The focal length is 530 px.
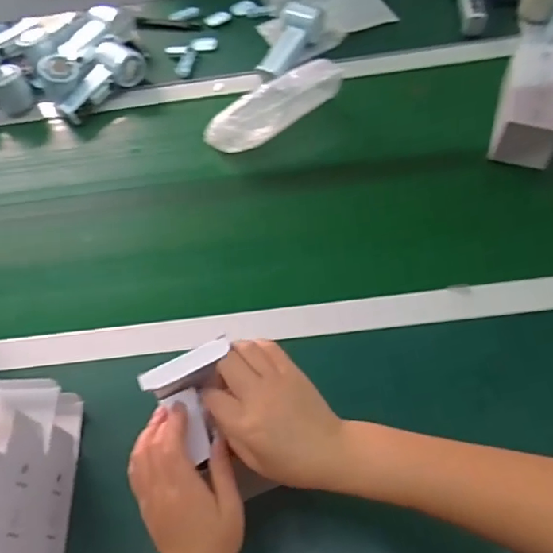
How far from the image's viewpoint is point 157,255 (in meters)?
0.78

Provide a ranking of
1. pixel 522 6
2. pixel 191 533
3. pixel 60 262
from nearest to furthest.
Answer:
pixel 191 533 → pixel 60 262 → pixel 522 6

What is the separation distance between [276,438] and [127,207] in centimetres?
49.2

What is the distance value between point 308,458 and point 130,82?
2.442ft

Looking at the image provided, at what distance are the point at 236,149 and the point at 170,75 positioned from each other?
0.22 m

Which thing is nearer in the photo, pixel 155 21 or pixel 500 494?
pixel 500 494

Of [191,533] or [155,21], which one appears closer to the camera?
[191,533]

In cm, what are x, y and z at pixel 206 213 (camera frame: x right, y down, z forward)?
(-10.7, -9.7, 81.4)

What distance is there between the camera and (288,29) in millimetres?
884

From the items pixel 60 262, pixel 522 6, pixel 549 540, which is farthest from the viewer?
pixel 522 6

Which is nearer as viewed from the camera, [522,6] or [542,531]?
[542,531]

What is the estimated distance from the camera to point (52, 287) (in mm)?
729

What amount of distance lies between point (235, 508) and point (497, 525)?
178 mm

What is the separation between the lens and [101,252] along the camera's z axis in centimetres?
74.9

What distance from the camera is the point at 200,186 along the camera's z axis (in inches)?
31.65

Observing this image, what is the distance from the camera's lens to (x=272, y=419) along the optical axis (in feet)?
1.20

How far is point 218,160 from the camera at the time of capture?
2.690ft

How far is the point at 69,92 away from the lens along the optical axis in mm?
848

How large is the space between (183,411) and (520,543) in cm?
24.0

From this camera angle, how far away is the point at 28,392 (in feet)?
1.76

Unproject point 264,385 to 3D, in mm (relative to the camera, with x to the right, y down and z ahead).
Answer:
(-8, 76, 372)

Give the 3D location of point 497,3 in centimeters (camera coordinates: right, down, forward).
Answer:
(35.9, -44.4, 86.9)

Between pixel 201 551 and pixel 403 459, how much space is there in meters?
0.15
